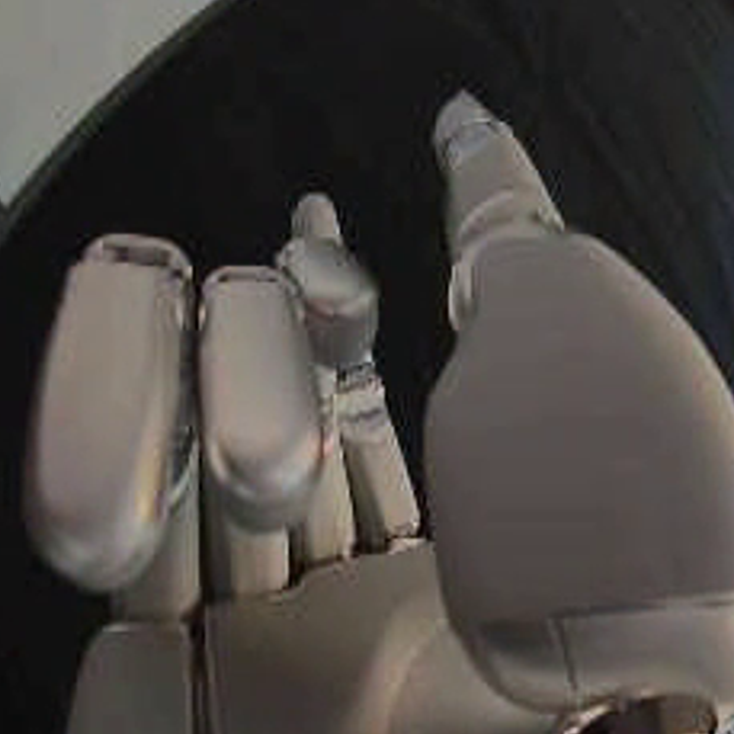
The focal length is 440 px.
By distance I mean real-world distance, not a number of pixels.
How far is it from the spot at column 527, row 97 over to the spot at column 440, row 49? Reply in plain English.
Straight line: 8.3 inches.
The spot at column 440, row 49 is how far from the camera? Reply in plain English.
The camera is 26.9 inches from the spot at column 440, row 49.
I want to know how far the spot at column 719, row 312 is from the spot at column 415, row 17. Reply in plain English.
~41.4 inches
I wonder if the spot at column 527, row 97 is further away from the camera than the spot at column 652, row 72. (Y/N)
N
